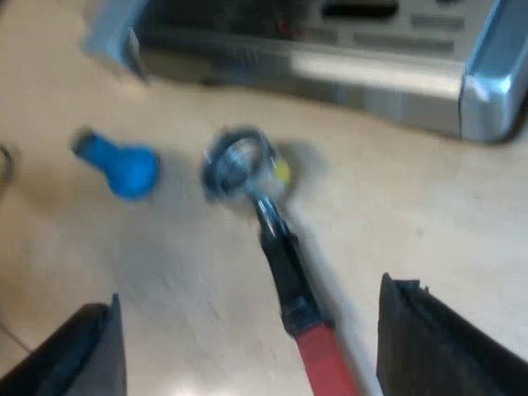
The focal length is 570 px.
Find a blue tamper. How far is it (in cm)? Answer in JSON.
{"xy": [119, 163], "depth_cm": 46.6}
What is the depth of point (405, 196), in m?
0.363
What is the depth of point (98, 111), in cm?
54.6
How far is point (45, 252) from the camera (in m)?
0.513
